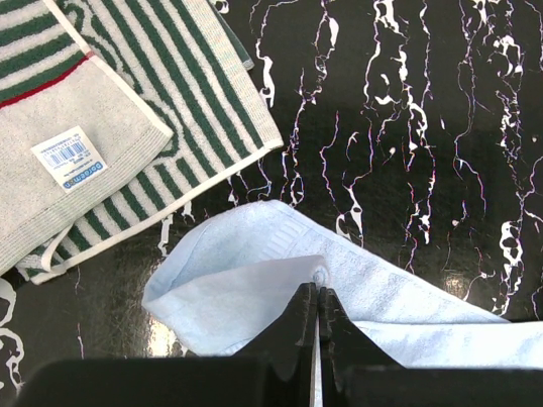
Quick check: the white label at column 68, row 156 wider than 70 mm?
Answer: No.
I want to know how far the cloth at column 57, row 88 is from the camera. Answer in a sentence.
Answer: The depth of the cloth at column 57, row 88 is 28.8 cm.
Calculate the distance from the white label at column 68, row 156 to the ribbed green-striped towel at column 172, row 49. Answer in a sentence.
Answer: The segment joining the white label at column 68, row 156 and the ribbed green-striped towel at column 172, row 49 has a length of 11.8 cm.
